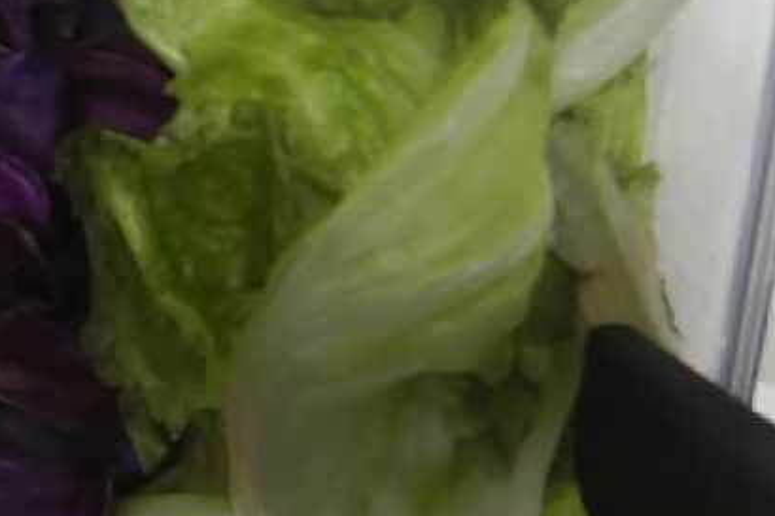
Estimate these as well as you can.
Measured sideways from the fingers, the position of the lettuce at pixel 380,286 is 1.3 cm to the right.
